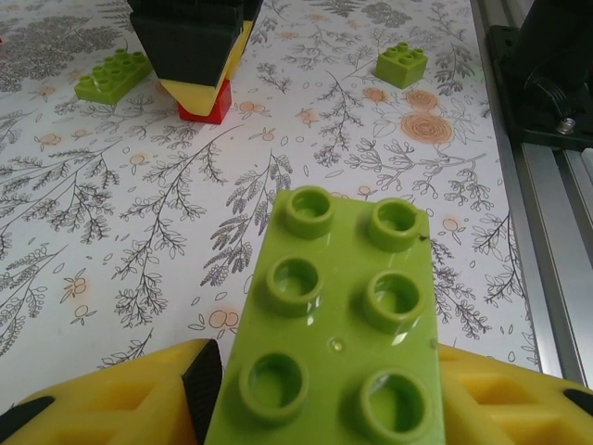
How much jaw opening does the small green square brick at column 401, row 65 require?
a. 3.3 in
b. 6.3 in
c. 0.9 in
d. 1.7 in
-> d. 1.7 in
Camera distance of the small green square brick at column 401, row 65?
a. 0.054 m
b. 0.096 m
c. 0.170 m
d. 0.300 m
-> d. 0.300 m
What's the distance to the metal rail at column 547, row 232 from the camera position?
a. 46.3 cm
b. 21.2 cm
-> b. 21.2 cm
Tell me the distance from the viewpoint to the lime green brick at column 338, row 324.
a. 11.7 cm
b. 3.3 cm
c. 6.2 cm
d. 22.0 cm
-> c. 6.2 cm
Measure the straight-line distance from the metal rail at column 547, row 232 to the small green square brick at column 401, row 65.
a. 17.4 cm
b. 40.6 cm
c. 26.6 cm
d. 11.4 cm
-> a. 17.4 cm
